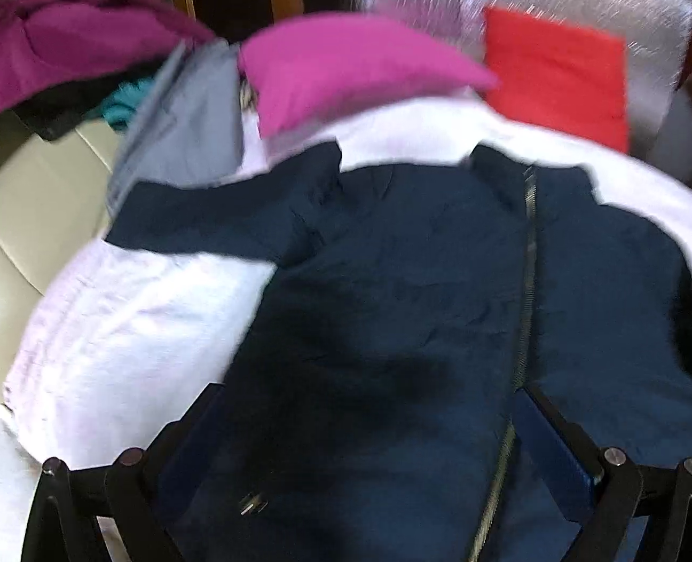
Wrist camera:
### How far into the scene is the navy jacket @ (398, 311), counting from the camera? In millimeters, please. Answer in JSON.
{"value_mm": 271}

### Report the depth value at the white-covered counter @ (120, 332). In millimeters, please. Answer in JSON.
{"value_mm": 305}

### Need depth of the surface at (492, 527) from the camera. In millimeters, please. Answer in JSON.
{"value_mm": 154}

